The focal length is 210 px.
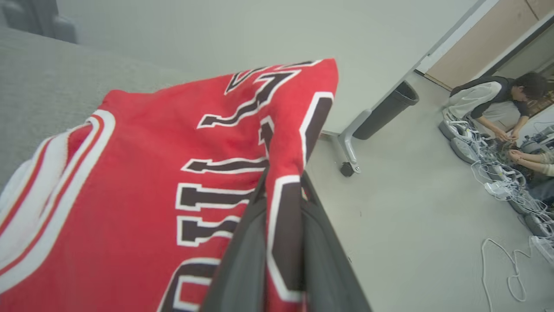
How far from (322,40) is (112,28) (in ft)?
1.71

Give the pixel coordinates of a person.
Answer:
[488,99]

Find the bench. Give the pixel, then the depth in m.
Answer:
[43,77], 0.205 m

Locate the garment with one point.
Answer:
[143, 173]

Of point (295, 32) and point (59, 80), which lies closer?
point (59, 80)

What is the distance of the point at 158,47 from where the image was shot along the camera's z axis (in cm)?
52.9

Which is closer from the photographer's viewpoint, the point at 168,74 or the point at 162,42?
the point at 168,74

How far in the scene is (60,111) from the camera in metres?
0.19

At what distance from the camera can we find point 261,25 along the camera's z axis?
537mm

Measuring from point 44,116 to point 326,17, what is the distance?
23.44 inches

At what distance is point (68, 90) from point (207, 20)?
1.285 ft

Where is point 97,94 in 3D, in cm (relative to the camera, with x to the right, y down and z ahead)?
(-19.4, -6.7, 22.3)

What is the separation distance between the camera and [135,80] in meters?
0.26

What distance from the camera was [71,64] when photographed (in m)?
0.23

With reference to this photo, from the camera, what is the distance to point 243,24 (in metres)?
0.53

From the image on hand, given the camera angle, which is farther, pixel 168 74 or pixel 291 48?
pixel 291 48

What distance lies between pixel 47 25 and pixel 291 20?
22.00 inches

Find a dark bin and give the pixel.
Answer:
(389, 110)

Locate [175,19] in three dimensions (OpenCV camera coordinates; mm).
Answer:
(-237, -321, 486)

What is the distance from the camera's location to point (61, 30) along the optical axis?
17.78 inches

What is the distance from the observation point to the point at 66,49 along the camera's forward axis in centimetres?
24.3
